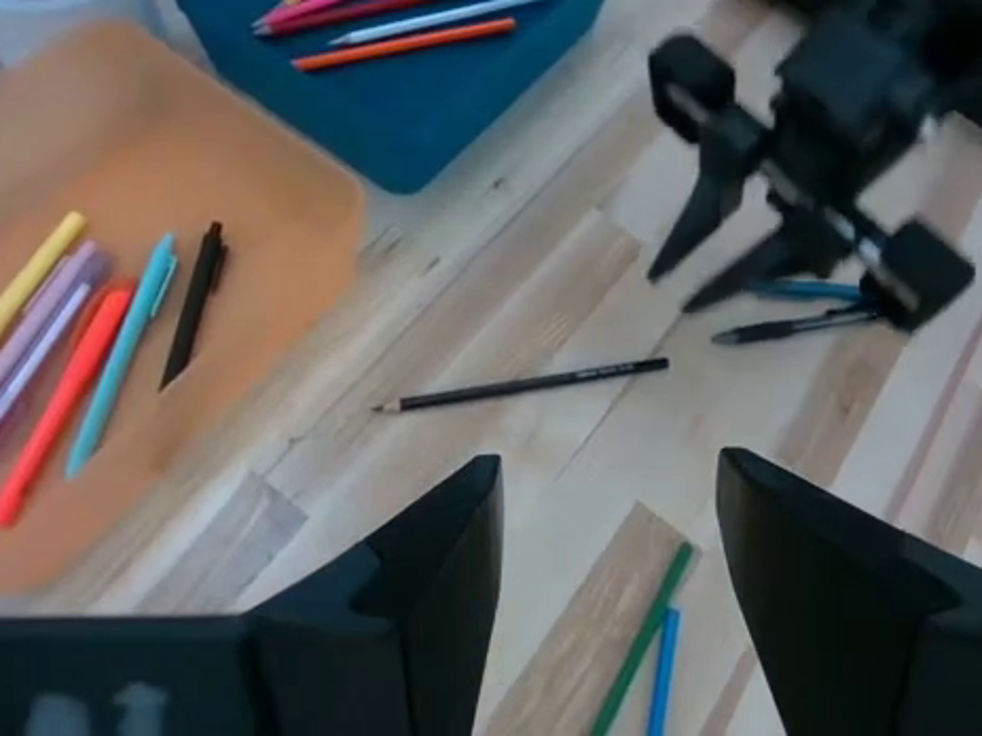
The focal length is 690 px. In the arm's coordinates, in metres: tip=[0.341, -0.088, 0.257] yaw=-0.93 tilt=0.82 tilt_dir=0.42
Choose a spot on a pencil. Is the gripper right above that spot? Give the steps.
Pencil: pixel (528, 383)
Spot straight below the gripper: (444, 620)
Error right in the image ≈ 0.039 m
Error up in the image ≈ 0.129 m
Image right, in the arm's axes = (cos(yaw), sin(yaw)) = (cos(-0.93), sin(-0.93)) = (0.598, -0.802)
Image up, in the arm's axes = (-sin(yaw), cos(yaw)) = (0.802, 0.598)
Move = error right * image right + error up * image up = 0.039 * (0.598, -0.802) + 0.129 * (0.802, 0.598) = (0.127, 0.046) m
Goal = tip + move = (0.341, -0.088) + (0.127, 0.046) = (0.468, -0.042) m
Length of the move = sqrt(0.127^2 + 0.046^2) = 0.135 m
Lined up (within 0.02 m)? 0.135 >= 0.02, so no
